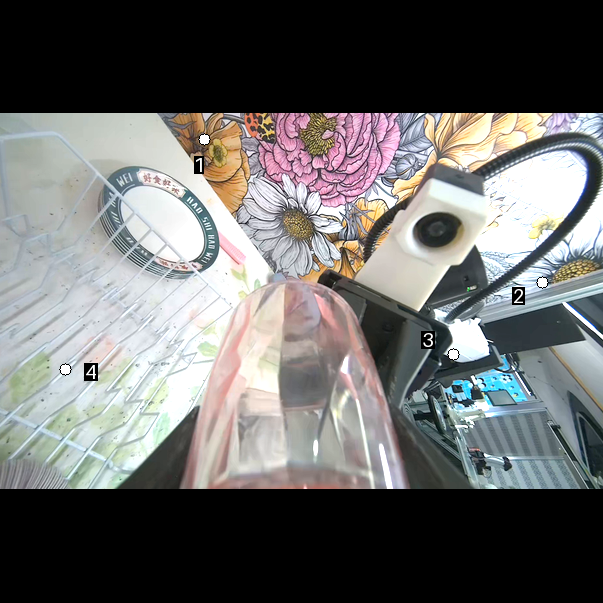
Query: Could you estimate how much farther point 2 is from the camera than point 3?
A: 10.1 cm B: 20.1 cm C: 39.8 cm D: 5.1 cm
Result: B: 20.1 cm
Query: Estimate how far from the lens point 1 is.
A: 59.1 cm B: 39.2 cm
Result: A: 59.1 cm
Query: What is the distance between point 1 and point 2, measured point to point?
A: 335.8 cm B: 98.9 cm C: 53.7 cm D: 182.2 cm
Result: B: 98.9 cm
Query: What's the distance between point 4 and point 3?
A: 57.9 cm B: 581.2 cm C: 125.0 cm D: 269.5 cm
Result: A: 57.9 cm
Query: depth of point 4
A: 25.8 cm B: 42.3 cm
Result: A: 25.8 cm
